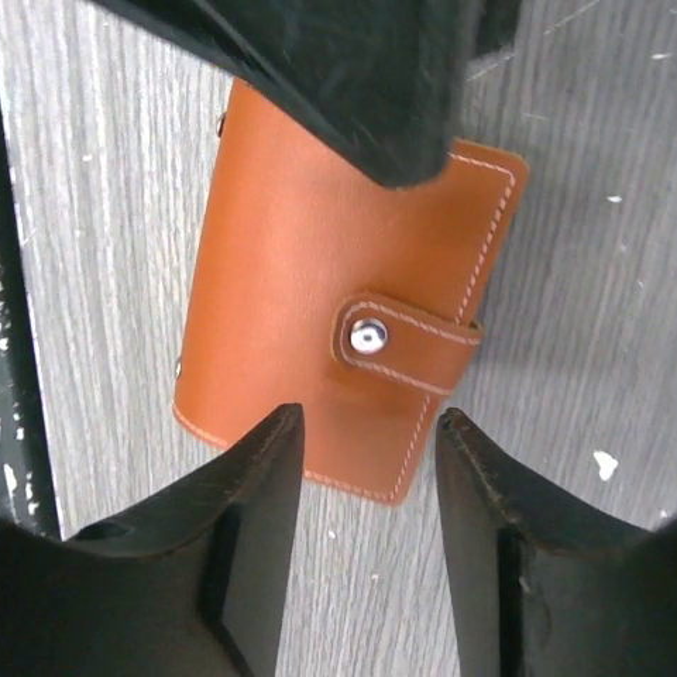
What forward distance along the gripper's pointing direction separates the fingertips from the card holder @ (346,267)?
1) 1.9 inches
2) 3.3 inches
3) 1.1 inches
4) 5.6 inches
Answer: 3
